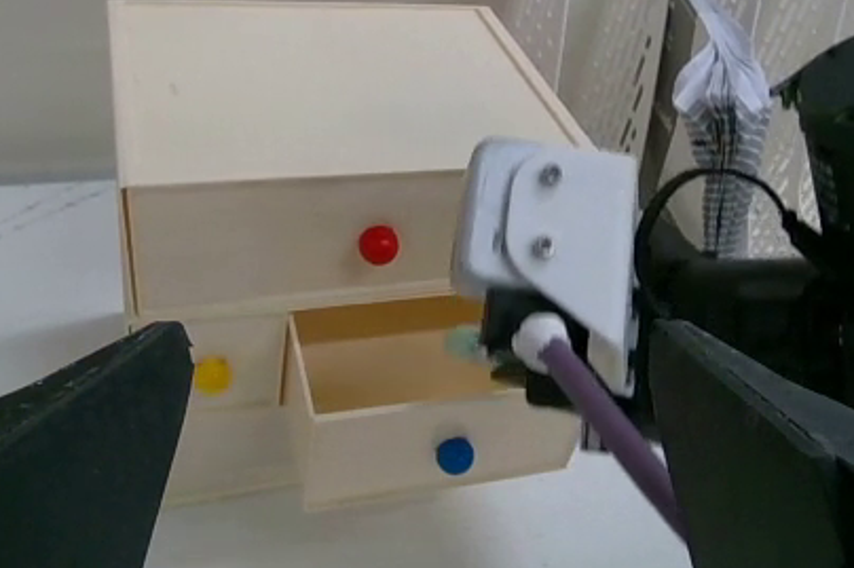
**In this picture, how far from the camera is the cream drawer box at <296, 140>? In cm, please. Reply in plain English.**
From the viewpoint of this photo, the cream drawer box at <296, 140> is 37.7 centimeters away.

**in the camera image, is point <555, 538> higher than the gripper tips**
No.

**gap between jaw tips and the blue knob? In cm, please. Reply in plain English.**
Straight-line range from the fingertips to the blue knob: 26.9 centimeters.

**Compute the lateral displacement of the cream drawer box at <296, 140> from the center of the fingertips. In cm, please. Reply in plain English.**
The sideways correction needed to align the end effector with the cream drawer box at <296, 140> is 6.1 centimeters left.

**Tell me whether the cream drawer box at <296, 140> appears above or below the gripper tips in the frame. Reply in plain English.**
In the frame, the cream drawer box at <296, 140> is above the gripper tips.

